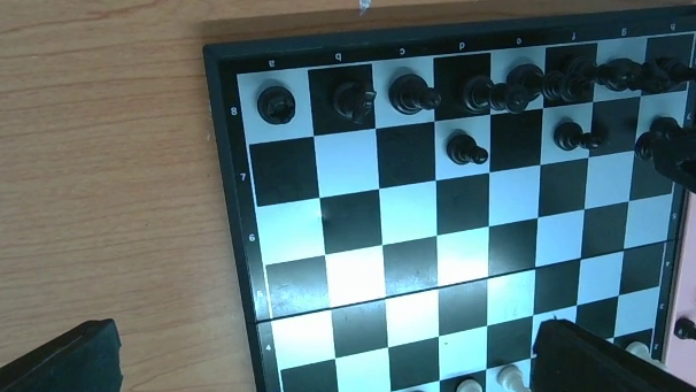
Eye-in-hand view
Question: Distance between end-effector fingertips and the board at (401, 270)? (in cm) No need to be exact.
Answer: About 16 cm

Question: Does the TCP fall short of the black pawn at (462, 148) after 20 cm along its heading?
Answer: No

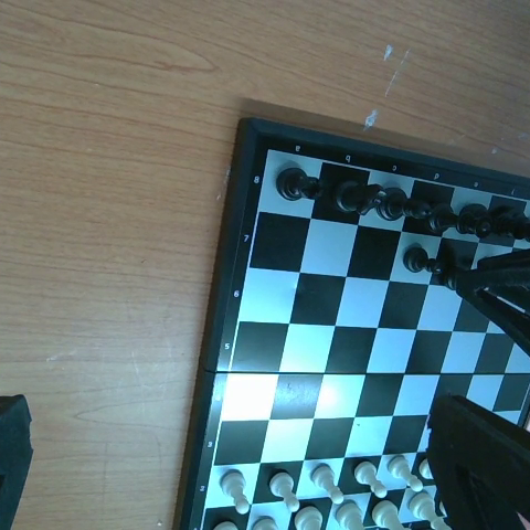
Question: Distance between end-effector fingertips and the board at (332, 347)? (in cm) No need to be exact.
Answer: About 19 cm

